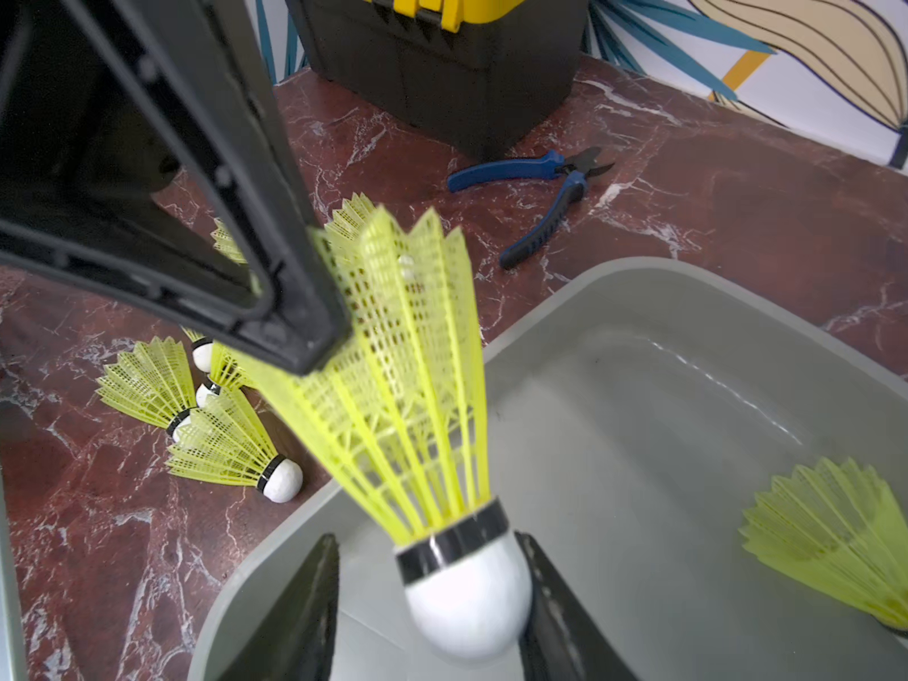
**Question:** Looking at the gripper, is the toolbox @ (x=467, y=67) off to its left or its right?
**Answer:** right

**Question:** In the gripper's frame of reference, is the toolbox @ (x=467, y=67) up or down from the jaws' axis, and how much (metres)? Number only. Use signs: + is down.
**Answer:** -0.132

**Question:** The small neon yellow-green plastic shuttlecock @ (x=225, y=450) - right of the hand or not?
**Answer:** no

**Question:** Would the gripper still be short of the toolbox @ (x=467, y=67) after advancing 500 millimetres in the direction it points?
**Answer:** no

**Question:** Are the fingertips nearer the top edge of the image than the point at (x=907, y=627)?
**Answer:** yes

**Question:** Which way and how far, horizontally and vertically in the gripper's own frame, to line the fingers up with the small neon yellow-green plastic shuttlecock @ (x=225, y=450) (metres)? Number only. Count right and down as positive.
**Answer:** (-0.139, 0.097)

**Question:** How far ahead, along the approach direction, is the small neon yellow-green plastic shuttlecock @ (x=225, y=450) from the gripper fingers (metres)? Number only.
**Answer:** 0.141

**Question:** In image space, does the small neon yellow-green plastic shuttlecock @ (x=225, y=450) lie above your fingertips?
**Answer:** yes

